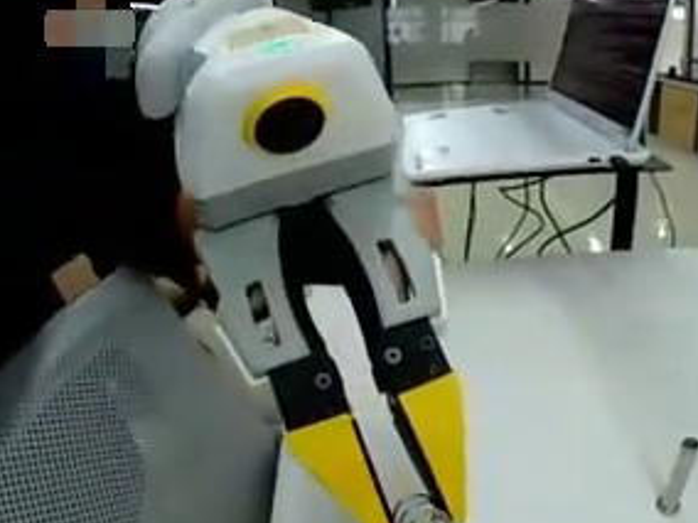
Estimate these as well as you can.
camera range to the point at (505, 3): 506.0 centimeters
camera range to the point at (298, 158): 17.0 centimeters
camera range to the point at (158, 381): 31.0 centimeters
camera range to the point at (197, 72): 15.3 centimeters
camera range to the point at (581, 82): 63.7 centimeters
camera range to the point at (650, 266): 56.0 centimeters
